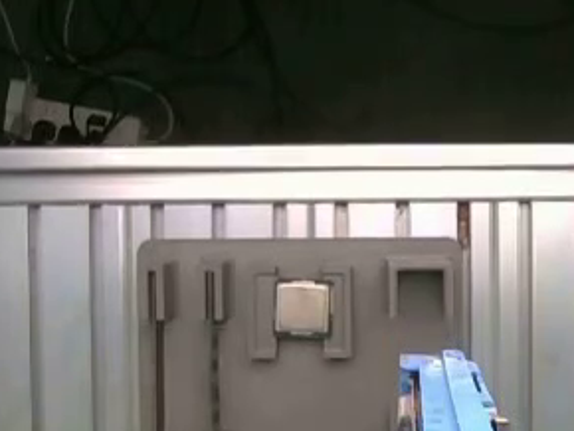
Q1. How far away does the small square chip at (301, 307) sit from the point where this was shot?
A1. 0.491 meters

Q2. how far away is the power strip at (76, 113) from the camera in this shot
A2. 1.377 meters

Q3. What is the true 3D distance from point (125, 2) to point (426, 172)?
A3. 1.010 meters

